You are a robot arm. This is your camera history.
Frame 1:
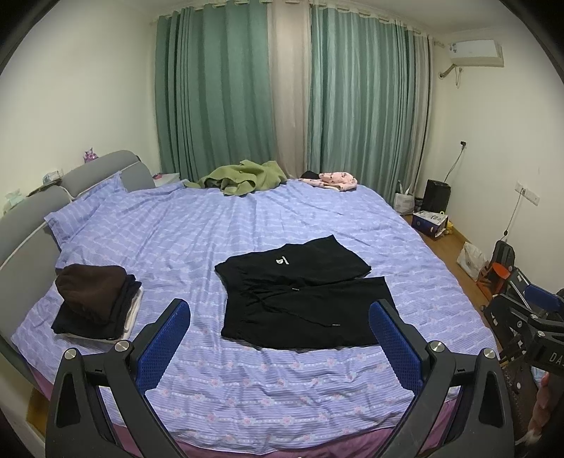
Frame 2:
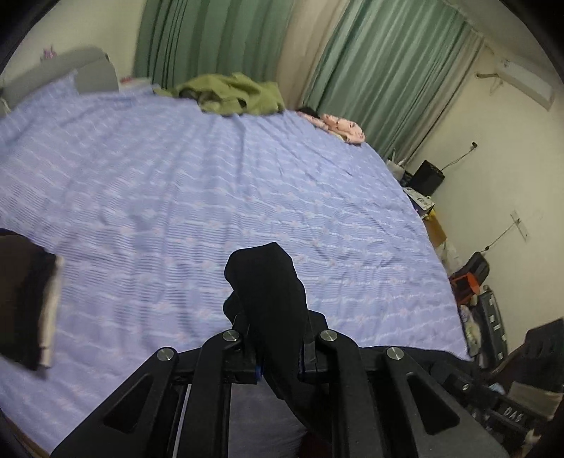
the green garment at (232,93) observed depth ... 0.90 m
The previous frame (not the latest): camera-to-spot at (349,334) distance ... 0.53 m
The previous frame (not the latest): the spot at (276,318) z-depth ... 0.56 m
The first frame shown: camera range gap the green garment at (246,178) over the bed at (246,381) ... 1.02 m
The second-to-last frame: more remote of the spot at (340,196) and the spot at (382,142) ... the spot at (382,142)
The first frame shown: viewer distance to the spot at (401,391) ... 0.37 m
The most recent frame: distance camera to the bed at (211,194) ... 0.52 m
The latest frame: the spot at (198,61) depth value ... 1.37 m
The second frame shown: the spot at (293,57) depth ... 1.41 m
